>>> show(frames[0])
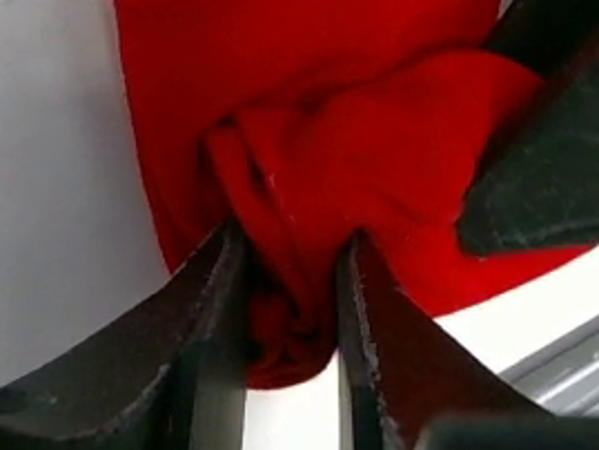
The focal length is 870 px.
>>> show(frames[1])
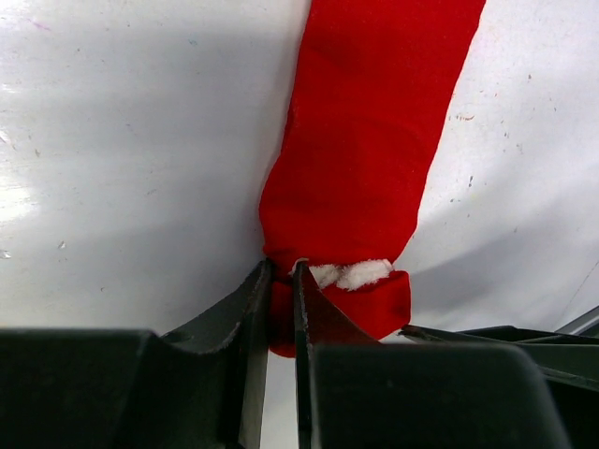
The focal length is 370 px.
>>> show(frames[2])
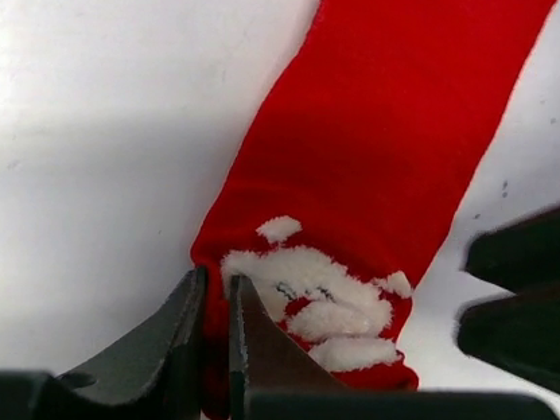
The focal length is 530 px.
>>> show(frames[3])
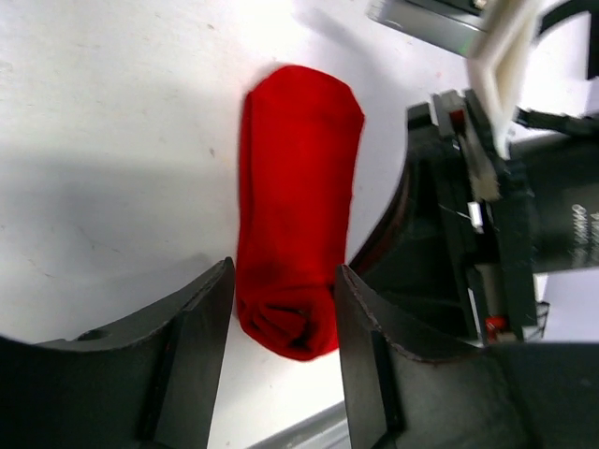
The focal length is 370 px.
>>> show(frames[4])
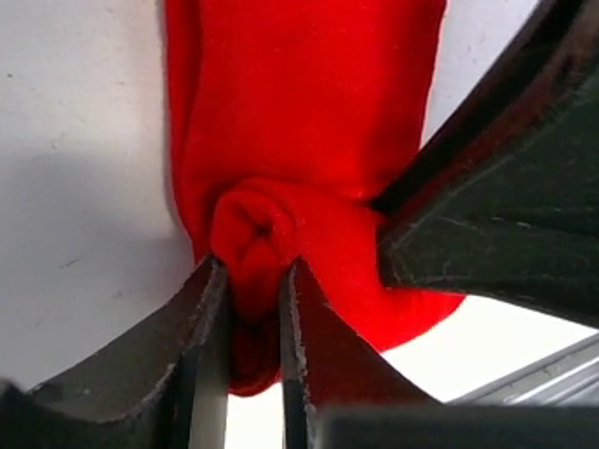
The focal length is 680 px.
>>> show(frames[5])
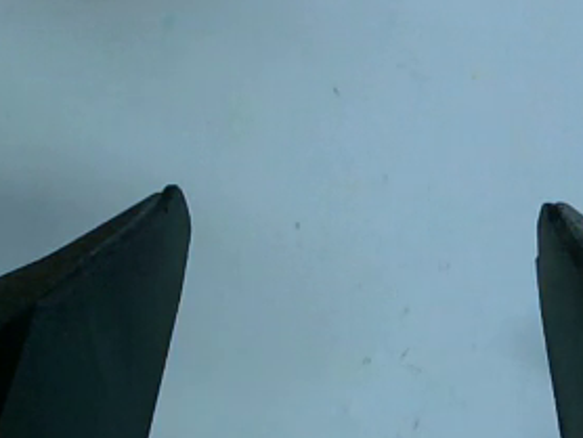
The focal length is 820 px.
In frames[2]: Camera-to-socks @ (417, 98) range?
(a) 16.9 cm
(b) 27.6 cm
(a)
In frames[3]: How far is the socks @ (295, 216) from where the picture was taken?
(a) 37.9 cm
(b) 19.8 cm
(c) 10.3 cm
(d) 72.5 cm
(b)
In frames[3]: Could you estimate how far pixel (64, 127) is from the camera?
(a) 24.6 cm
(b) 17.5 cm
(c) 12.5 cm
(c)
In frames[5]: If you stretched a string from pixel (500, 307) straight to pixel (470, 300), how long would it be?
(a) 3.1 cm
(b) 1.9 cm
(a)
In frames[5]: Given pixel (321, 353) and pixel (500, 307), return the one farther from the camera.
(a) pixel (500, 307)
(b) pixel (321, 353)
(a)
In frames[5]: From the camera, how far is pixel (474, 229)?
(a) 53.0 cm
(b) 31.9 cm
(a)
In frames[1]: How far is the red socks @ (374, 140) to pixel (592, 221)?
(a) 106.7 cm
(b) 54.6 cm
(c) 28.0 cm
(c)
